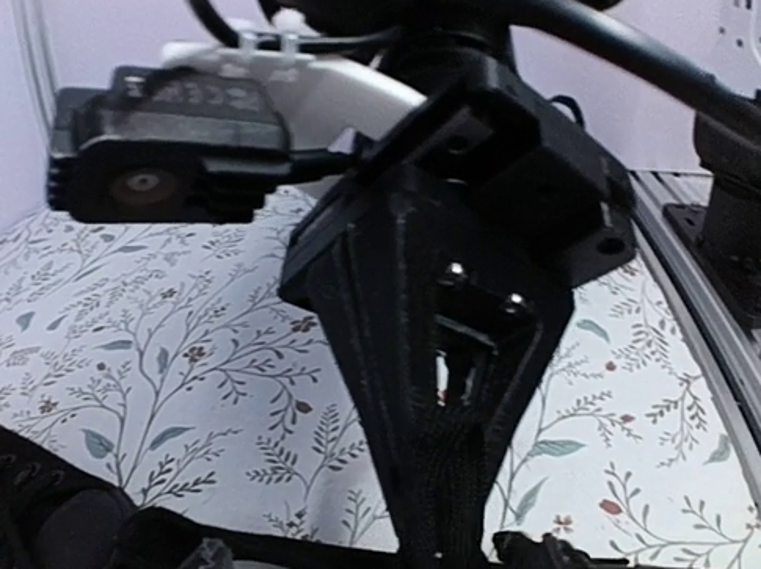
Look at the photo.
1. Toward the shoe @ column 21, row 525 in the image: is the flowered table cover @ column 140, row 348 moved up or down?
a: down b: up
a
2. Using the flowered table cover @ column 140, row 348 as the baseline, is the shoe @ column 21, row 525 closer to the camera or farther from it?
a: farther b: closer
b
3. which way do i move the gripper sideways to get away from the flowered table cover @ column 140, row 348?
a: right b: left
a
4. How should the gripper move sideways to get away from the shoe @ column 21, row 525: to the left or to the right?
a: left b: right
b
